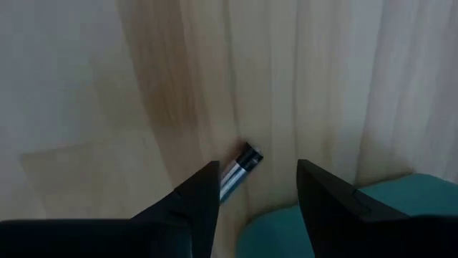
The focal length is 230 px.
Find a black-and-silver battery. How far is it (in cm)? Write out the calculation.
Pixel: (240, 167)
Edges: (228, 166), (244, 179)
Size in the image = sqrt((244 - 228)^2 + (179 - 166)^2) = 21 px
Real size: about 1.2 cm
Depth = focal length * real size / size in the image = 230 * 1.2 / 21 = 13.1 cm
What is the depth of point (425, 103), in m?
0.169
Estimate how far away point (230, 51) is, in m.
0.122
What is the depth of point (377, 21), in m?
0.136
